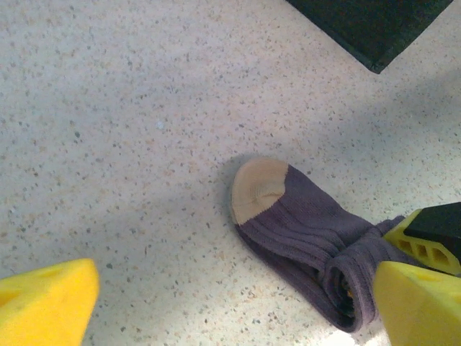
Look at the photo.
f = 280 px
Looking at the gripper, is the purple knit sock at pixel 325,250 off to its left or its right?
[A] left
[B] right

B

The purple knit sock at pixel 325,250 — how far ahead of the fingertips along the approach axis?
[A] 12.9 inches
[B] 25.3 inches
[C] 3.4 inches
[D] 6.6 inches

C

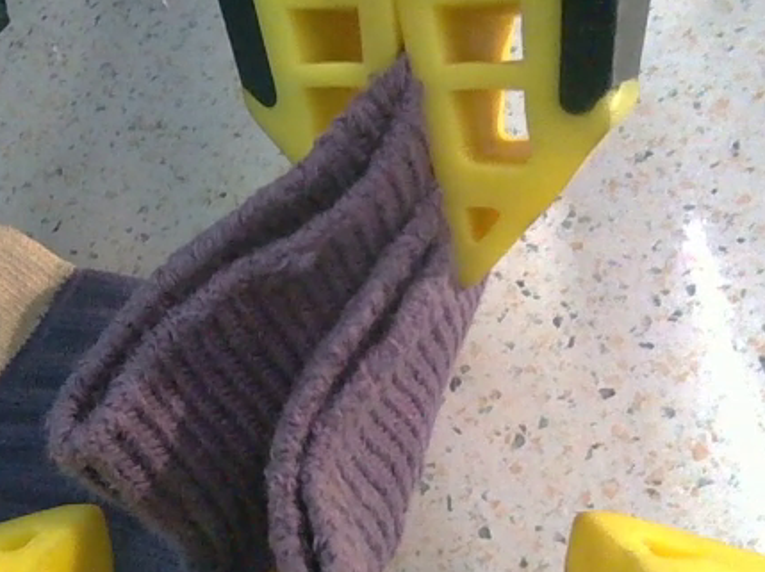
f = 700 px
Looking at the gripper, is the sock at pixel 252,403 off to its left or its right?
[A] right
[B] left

B

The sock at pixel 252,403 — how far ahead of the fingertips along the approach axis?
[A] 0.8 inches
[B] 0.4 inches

B

